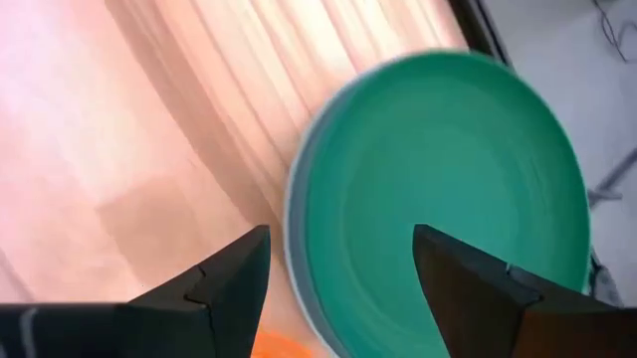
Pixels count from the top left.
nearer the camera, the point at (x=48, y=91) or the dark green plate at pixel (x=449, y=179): The point at (x=48, y=91)
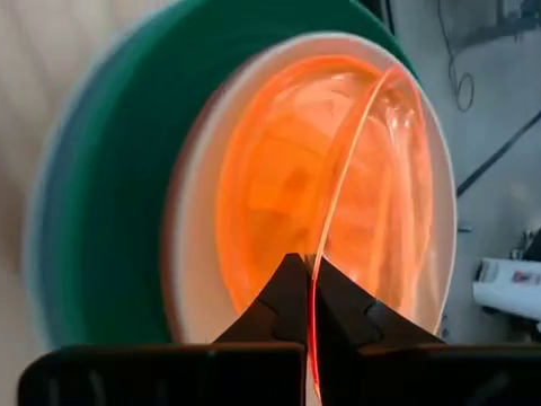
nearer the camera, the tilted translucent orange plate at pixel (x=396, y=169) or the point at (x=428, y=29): The tilted translucent orange plate at pixel (x=396, y=169)
